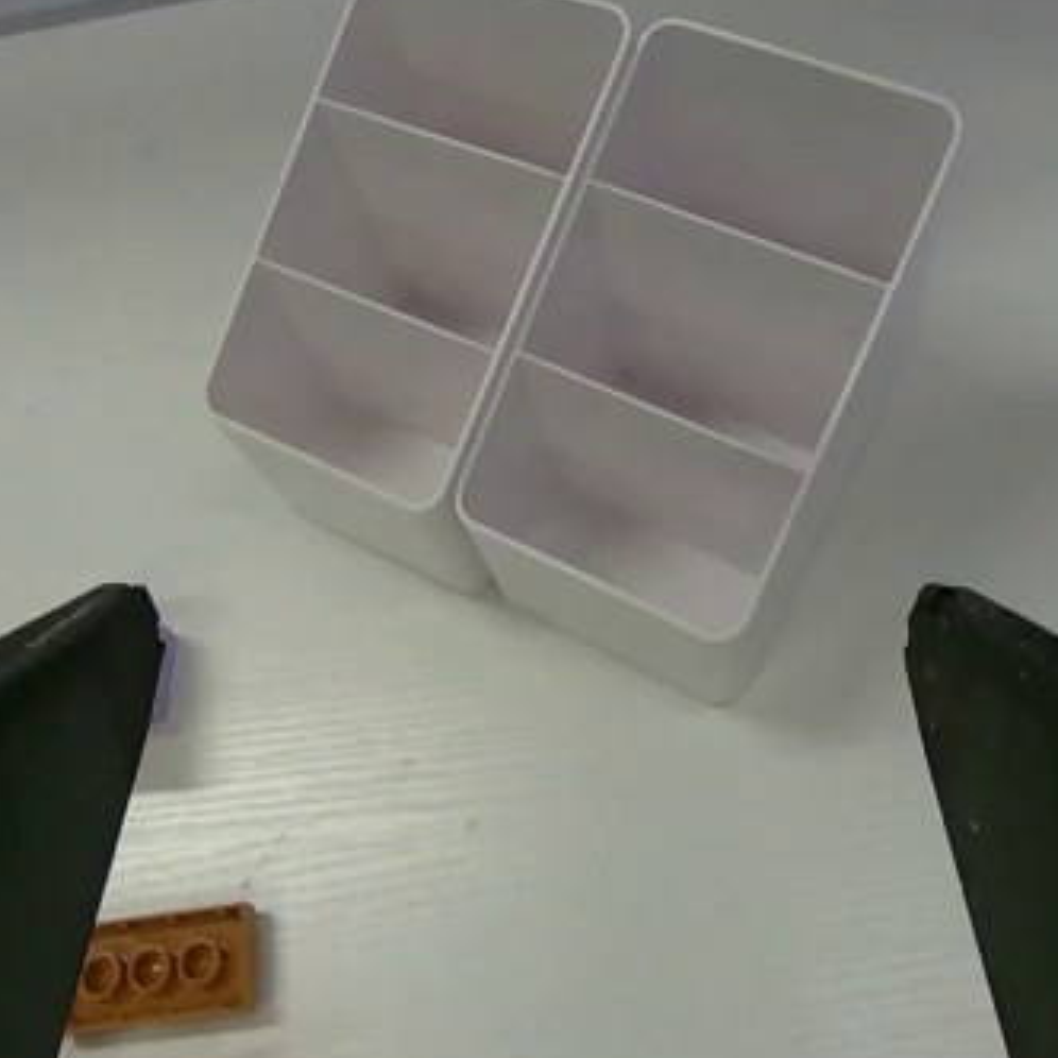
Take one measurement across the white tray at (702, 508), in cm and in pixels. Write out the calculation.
True size ~ 18.5 cm
Opposite edges: (588, 638), (826, 64)
Size in the image = sqrt((826 - 588)**2 + (638 - 64)**2) = 621 px
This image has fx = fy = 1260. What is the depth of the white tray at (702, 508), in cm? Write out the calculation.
Depth = focal length * true size / size in the image = 1260 * 18.5 / 621 = 37.5 cm
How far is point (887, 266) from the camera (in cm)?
40.0
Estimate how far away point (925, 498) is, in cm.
42.5
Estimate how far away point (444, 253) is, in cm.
44.3
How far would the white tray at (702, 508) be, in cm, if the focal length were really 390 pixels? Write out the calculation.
Depth = focal length * true size / size in the image = 390 * 18.5 / 621 = 11.6 cm
